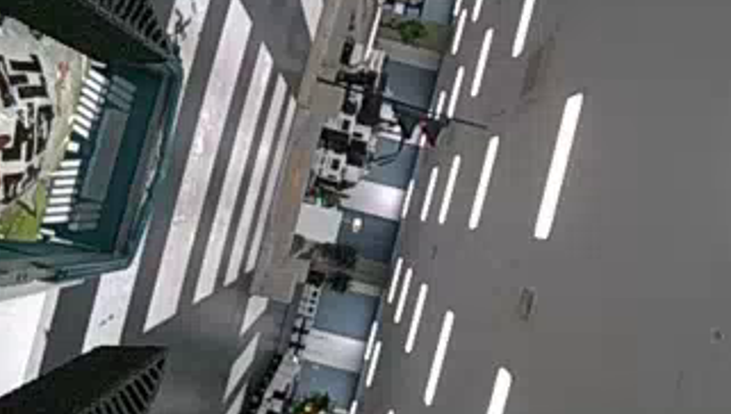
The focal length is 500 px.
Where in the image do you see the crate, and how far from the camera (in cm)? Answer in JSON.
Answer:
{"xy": [130, 174], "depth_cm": 45.9}

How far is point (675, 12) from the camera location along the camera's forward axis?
3125 millimetres

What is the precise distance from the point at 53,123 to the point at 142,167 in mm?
95

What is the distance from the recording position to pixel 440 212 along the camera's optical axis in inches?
368.03

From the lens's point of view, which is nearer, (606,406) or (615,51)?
(606,406)

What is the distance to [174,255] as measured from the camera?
3.292 metres

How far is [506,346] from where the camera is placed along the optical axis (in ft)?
14.316

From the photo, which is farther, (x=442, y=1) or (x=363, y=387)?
(x=442, y=1)

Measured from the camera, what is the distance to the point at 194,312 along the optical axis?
4154mm

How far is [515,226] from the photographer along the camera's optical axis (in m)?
5.004

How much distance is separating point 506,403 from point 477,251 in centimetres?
240.3

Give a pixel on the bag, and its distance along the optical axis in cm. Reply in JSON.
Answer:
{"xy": [10, 126], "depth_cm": 32.3}

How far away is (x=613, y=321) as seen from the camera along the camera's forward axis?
2867mm

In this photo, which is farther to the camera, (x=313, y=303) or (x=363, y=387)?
(x=313, y=303)

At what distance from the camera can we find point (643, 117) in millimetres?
3148

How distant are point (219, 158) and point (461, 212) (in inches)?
185.59

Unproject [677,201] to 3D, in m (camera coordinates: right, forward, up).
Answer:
(1.622, 2.583, 0.031)

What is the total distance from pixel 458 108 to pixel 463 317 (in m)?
5.357

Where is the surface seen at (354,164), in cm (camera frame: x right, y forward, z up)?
(-23.7, 1017.5, 87.1)
